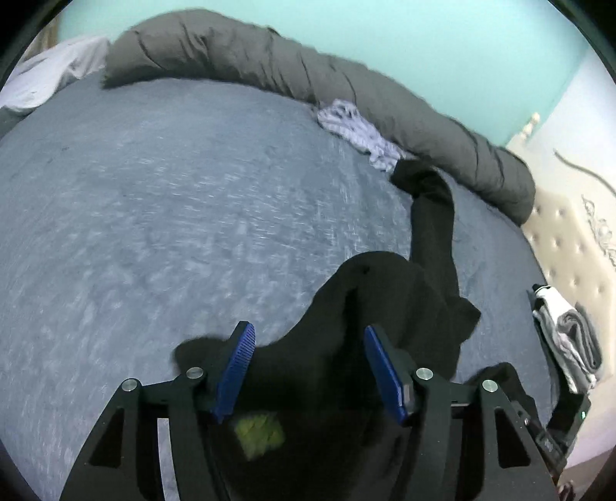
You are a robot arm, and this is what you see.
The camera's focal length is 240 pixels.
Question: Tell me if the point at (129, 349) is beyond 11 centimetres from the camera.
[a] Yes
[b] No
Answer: a

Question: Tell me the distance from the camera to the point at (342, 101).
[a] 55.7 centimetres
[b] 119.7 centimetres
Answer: a

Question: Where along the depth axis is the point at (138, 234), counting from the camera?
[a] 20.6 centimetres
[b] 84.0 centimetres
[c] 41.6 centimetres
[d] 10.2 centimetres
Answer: a

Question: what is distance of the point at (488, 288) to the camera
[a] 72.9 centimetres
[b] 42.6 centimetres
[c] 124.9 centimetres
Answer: b

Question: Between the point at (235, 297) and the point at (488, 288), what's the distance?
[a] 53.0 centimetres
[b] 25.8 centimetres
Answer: a

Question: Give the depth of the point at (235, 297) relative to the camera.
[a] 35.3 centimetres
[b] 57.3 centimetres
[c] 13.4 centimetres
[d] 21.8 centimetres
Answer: d

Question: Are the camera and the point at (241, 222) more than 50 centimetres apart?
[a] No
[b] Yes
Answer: a

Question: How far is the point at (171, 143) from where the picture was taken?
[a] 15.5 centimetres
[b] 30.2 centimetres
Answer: b

